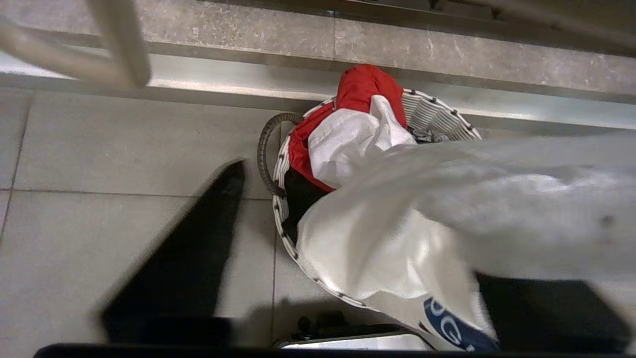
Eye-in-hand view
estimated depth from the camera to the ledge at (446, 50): 66.2 centimeters
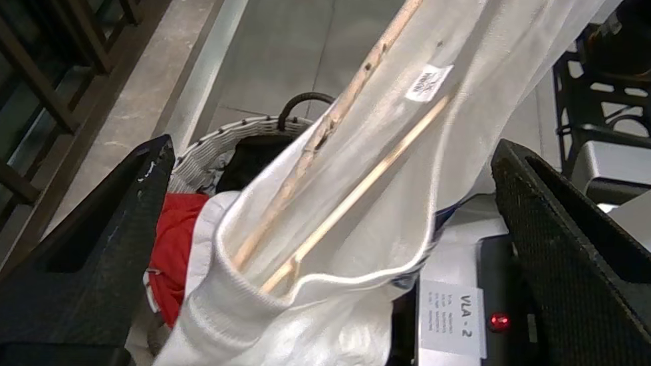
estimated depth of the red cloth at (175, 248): 56.9 centimeters
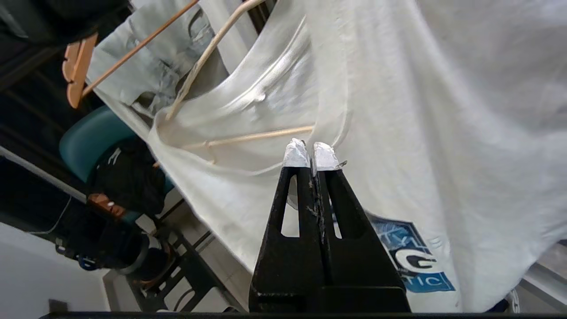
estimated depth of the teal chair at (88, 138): 92.3 centimeters
